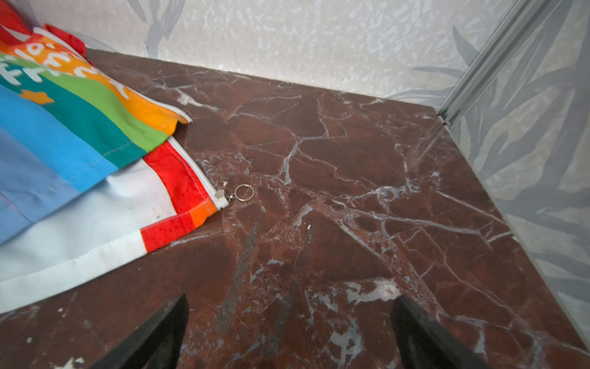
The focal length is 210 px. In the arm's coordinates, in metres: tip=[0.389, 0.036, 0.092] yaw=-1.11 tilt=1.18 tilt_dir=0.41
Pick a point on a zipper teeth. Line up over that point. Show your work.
Zipper teeth: pixel (210, 188)
Spot straight below the gripper: (273, 333)
Error right in the picture: about -0.071 m
Error up in the picture: about 0.119 m
Picture right, in the arm's axes = (cos(yaw), sin(yaw)) = (cos(-1.11), sin(-1.11)) = (0.445, -0.896)
Picture up, in the arm's axes = (-sin(yaw), cos(yaw)) = (0.896, 0.445)
Move = error right * picture right + error up * picture up = -0.071 * (0.445, -0.896) + 0.119 * (0.896, 0.445) = (0.075, 0.117) m
Target = tip + move = (0.389, 0.036) + (0.075, 0.117) = (0.464, 0.153) m
Length of the move = sqrt(0.075^2 + 0.117^2) = 0.139 m
Lined up to begin with (within 0.02 m)? 0.139 >= 0.02, so no
